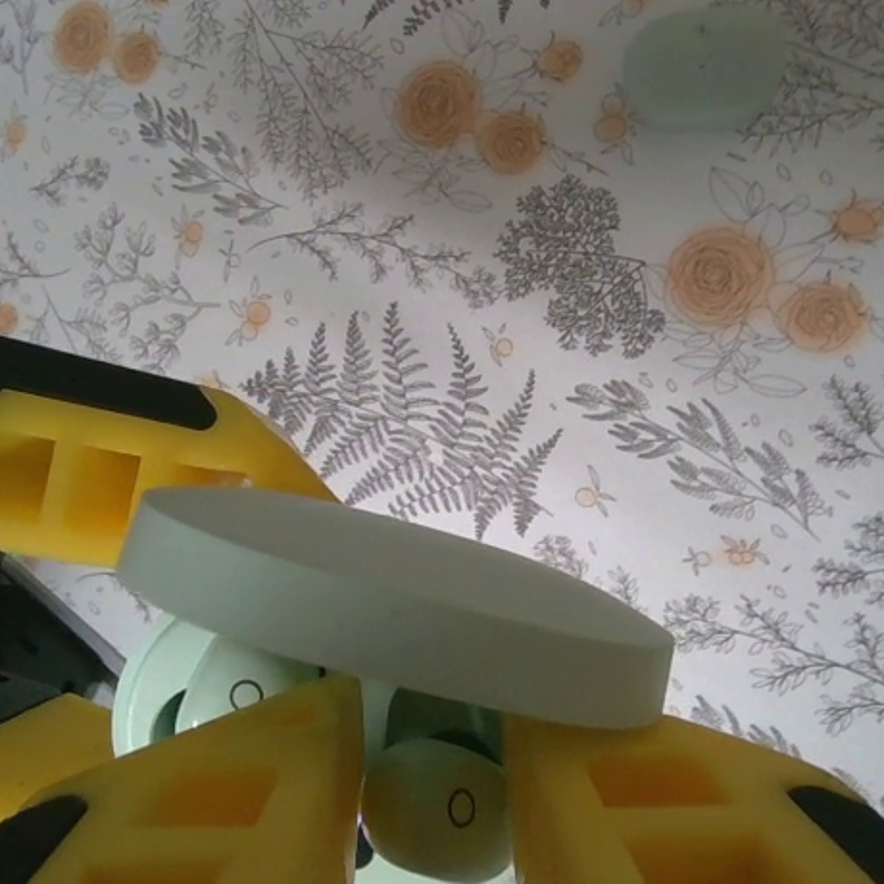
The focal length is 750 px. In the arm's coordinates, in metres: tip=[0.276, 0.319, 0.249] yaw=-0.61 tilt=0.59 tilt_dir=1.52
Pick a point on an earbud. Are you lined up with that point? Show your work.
Earbud: at (235, 677)
Spot straight below the gripper: (432, 708)
Gap right in the image ≈ -0.020 m
Gap up in the image ≈ 0.006 m
Image right, in the arm's axes = (cos(yaw), sin(yaw)) = (cos(-0.61), sin(-0.61)) = (0.820, -0.573)
Image up, in the arm's axes = (-sin(yaw), cos(yaw)) = (0.573, 0.820)
Move = gap right × image right + gap up × image up = -0.020 × (0.820, -0.573) + 0.006 × (0.573, 0.820) = (-0.013, 0.016) m
Target = tip + move = (0.276, 0.319) + (-0.013, 0.016) = (0.263, 0.335) m
Length of the move = √((-0.013)² + 0.016²) = 0.021 m
Lined up (within 0.02 m)? 0.021 ≥ 0.02, so no
